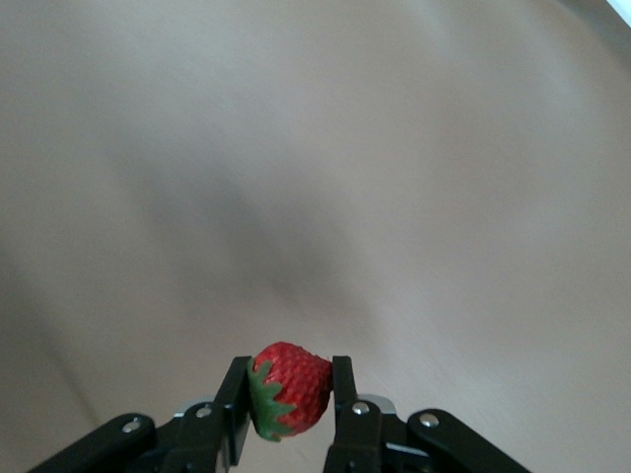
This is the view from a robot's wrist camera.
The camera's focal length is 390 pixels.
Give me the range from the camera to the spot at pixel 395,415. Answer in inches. 4.9
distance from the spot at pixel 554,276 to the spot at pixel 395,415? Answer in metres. 0.165
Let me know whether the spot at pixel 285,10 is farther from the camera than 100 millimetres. yes
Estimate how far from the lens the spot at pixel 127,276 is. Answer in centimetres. 24.7
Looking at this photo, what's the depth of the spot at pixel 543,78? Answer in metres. 0.247
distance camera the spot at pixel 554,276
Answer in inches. 9.2
